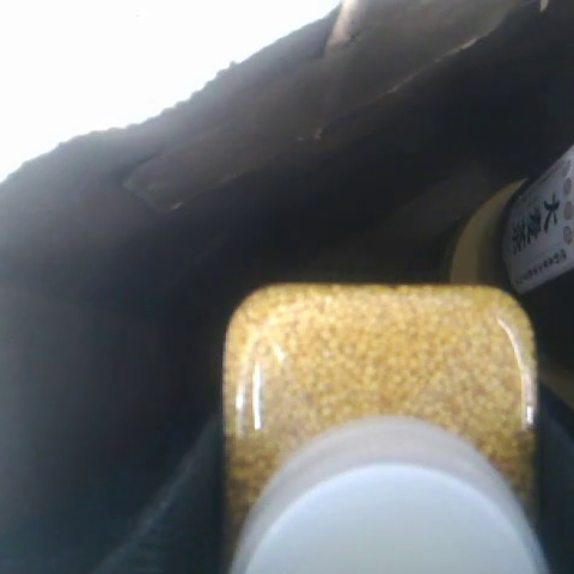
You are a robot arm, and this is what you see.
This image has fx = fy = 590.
Looking through the gripper camera, what's the vertical distance between the gripper's aim line and the yellow-grain jar at (383, 358)?
2.4 centimeters up
How far is the fingertip position from the gold lid at (480, 245)?
approximately 9.7 centimeters
